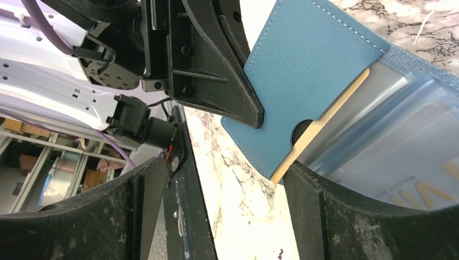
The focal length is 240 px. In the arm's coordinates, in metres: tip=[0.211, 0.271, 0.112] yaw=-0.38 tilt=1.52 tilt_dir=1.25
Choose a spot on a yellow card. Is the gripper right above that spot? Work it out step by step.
Yellow card: at (325, 116)
Spot straight below the gripper: (319, 194)
Gap right in the image ≈ 0.067 m
Gap up in the image ≈ -0.001 m
Image right, in the arm's axes = (cos(yaw), sin(yaw)) = (cos(-0.38), sin(-0.38)) = (0.929, -0.371)
Image up, in the arm's axes = (-sin(yaw), cos(yaw)) = (0.371, 0.929)
Move = gap right × image right + gap up × image up = 0.067 × (0.929, -0.371) + (-0.001) × (0.371, 0.929) = (0.062, -0.026) m
Goal = tip + move = (0.211, 0.271) + (0.062, -0.026) = (0.273, 0.245) m
Distance to move = √(0.062² + (-0.026)²) = 0.067 m
Lined up (within 0.02 m)? 0.067 ≥ 0.02, so no
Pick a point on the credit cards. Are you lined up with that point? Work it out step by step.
Credit cards: at (401, 157)
Spot straight below the gripper: (319, 194)
Gap right in the image ≈ 0.084 m
Gap up in the image ≈ -0.024 m (measured parallel to the ground, though from here the point appears above the landing spot)
Image right, in the arm's axes = (cos(yaw), sin(yaw)) = (cos(-0.38), sin(-0.38)) = (0.929, -0.371)
Image up, in the arm's axes = (-sin(yaw), cos(yaw)) = (0.371, 0.929)
Move = gap right × image right + gap up × image up = 0.084 × (0.929, -0.371) + (-0.024) × (0.371, 0.929) = (0.069, -0.053) m
Goal = tip + move = (0.211, 0.271) + (0.069, -0.053) = (0.280, 0.218) m
Distance to move = √(0.069² + (-0.053)²) = 0.087 m
Lined up (within 0.02 m)? 0.087 ≥ 0.02, so no
